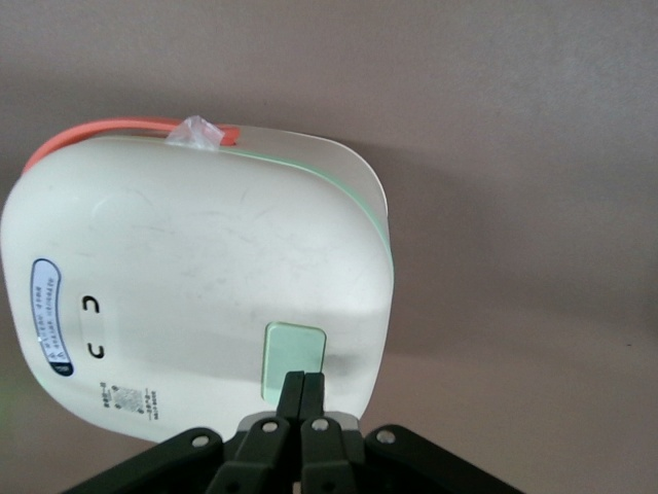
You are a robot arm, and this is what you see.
<question>Let me know the depth of the button. Reply in plain English.</question>
<answer>Maybe 172 mm.</answer>
<question>So how far is the surface at (242,191) from the dark-and-white oval label seen at (49,314)? Reply in plain English.</question>
<answer>Straight line: 109 mm.</answer>
<question>Find the rice cooker and give the pixel.</question>
<answer>(194,279)</answer>
